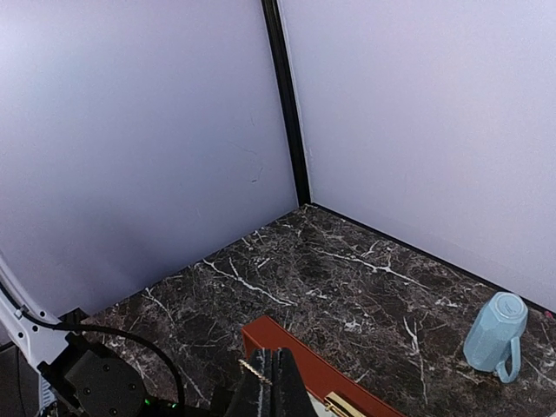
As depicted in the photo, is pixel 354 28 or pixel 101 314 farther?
pixel 101 314

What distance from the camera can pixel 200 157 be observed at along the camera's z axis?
2.339ft

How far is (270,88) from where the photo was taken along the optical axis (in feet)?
2.51

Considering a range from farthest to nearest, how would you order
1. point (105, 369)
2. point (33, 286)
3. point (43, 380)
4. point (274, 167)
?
point (274, 167) → point (33, 286) → point (43, 380) → point (105, 369)

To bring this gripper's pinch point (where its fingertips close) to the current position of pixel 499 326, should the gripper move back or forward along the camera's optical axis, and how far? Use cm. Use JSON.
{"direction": "forward", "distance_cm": 19.7}

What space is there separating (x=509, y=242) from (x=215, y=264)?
645mm

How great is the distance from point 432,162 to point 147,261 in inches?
27.34

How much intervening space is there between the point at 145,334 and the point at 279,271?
1.038ft

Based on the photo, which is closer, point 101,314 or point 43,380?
point 43,380

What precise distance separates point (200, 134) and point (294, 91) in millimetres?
289

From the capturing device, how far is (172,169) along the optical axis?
0.68 m

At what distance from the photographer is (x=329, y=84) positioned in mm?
662

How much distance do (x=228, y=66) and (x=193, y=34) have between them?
121mm

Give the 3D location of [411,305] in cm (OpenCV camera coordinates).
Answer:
(25.7, 17.4, 48.0)

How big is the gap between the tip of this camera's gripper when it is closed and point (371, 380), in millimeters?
378

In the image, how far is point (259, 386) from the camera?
0.07 m

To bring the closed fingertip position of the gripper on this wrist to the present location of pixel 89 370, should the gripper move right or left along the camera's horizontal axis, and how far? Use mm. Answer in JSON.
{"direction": "left", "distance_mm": 146}

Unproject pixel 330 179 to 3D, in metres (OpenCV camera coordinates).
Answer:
(0.168, -0.082, 0.810)

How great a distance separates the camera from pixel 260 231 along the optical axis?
0.80m

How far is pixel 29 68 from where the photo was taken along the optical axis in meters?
0.42

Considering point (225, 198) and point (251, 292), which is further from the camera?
point (225, 198)

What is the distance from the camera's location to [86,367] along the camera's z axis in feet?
0.61

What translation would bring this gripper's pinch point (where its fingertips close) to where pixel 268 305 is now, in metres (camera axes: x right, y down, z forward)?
(-0.002, 0.134, 0.463)

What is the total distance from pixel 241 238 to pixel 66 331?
563mm

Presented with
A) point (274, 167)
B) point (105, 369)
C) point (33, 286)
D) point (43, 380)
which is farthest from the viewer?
point (274, 167)

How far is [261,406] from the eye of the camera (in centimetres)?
6.1

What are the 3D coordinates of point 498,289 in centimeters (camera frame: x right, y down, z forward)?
(44.6, 15.7, 44.9)
